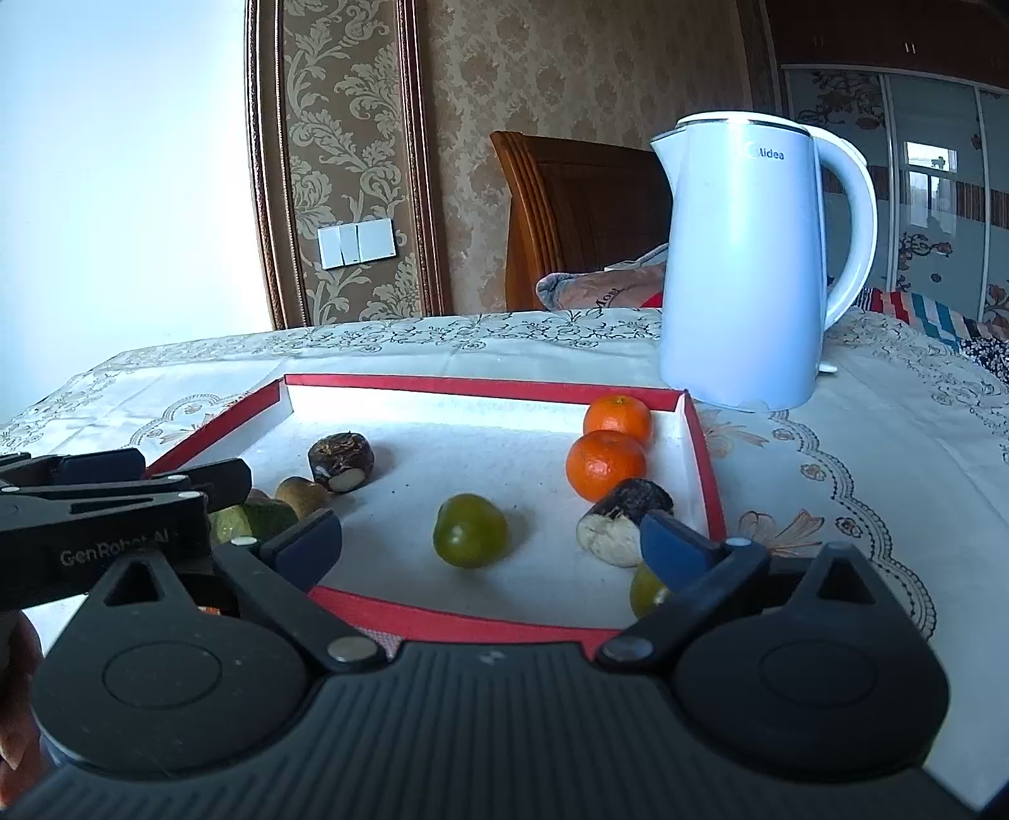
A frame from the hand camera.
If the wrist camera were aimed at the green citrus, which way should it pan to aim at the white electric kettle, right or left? Right.
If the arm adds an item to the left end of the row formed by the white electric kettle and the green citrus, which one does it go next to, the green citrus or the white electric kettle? The green citrus.
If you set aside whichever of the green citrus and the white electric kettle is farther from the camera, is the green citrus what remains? Yes.
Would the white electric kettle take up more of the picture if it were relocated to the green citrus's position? Yes.
